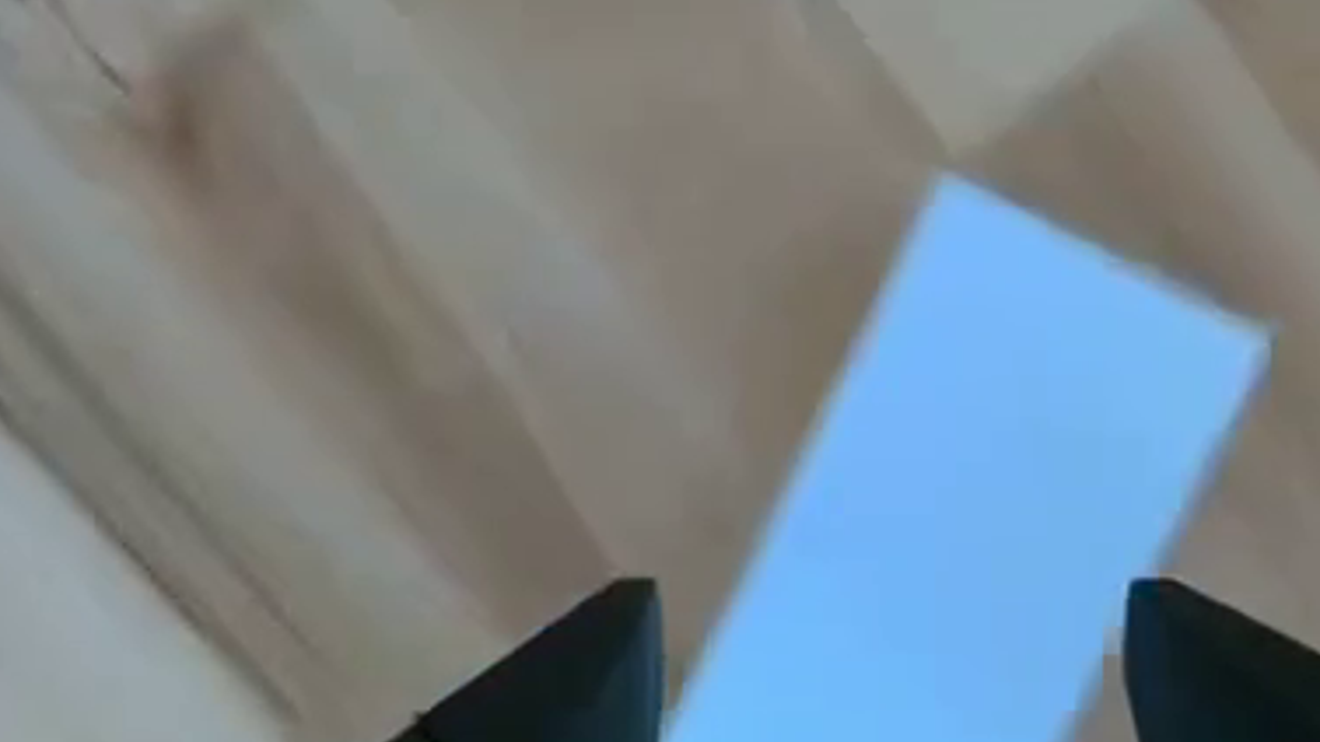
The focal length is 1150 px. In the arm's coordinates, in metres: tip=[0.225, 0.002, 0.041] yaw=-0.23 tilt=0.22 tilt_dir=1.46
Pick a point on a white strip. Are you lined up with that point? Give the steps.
White strip: at (1027, 421)
Spot straight below the gripper: (913, 598)
Offset right in the image: about 0.012 m
Offset up in the image: about 0.019 m
Image right, in the arm's axes = (cos(yaw), sin(yaw)) = (cos(-0.23), sin(-0.23)) = (0.974, -0.228)
Image up, in the arm's axes = (-sin(yaw), cos(yaw)) = (0.228, 0.974)
Move = offset right * image right + offset up * image up = 0.012 * (0.974, -0.228) + 0.019 * (0.228, 0.974) = (0.016, 0.016) m
New position = tip + move = (0.225, 0.002) + (0.016, 0.016) = (0.241, 0.018) m
Distance to move = sqrt(0.016^2 + 0.016^2) = 0.023 m
Lined up (within 0.02 m)? 0.023 >= 0.02, so no
